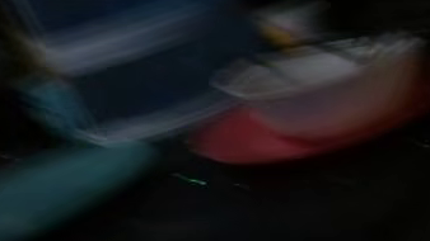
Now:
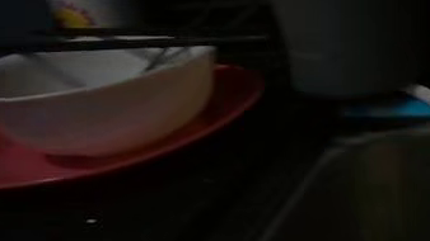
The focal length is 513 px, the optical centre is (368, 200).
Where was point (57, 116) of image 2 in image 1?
[306, 104]
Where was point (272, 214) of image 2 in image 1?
out of view
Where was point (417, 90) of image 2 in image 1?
out of view
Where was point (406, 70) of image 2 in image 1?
out of view
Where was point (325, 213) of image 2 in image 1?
out of view
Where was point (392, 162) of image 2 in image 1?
out of view
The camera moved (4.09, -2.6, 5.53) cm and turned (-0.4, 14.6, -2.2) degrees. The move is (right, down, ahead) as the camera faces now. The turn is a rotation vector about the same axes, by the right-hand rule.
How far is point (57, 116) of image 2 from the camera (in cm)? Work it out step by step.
Match in image 1: (306, 104)
Lens distortion: small
Corrected for the turn = (306, 104) rotated by (0.4, -14.6, 2.2) degrees = (170, 89)
Parallax in x = 170 - 57 = 113 px
Pixels from centre = 170 - 368 = -198 px
Depth = (focal length * move right - pixels from centre * move ahead) / parallax = (513 * 4.09 - (-198) * 5.53) / 113 = (2098.17 - (-1094.94)) / 113 = 3193.11 / 113 = 28.3 cm
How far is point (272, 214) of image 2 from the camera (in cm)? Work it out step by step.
Match in image 1: out of view, so can't triangulate
Depth by eye ≈ 29.1 cm
